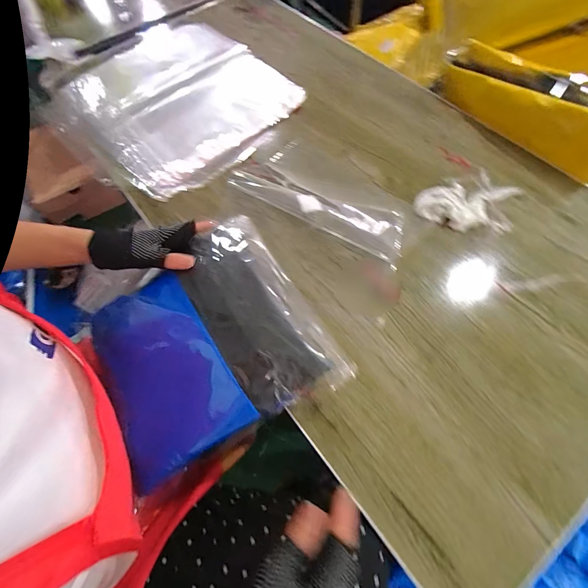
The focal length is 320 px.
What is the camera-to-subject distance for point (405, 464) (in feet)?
1.21

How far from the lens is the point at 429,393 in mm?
403

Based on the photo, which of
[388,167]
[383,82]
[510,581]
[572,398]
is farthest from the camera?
[383,82]

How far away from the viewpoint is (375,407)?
0.40m

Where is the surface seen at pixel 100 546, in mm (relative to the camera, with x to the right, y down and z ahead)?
(-134, 175, 222)

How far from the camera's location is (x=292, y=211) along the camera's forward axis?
1.739ft

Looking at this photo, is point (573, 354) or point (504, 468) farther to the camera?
point (573, 354)

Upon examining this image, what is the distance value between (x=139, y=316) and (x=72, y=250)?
115 mm

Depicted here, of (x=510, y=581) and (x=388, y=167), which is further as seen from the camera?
(x=388, y=167)

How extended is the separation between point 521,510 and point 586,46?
2.506 feet

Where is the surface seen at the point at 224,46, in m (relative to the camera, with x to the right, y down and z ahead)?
(-0.166, -0.588, 0.762)

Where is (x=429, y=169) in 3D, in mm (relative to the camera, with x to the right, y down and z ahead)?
(236, -218, 561)

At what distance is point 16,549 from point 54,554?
0.02 m

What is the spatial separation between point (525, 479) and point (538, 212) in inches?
15.23

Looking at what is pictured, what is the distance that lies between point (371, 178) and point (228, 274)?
1.068 ft

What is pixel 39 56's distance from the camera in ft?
2.63

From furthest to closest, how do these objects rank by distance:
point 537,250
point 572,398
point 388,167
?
1. point 388,167
2. point 537,250
3. point 572,398

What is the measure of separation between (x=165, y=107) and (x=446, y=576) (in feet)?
2.89

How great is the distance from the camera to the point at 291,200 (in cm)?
53.4

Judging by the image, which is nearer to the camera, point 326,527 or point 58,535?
point 58,535

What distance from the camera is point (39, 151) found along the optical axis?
1.01m

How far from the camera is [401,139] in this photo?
602 mm

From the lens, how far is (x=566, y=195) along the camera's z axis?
1.749 ft
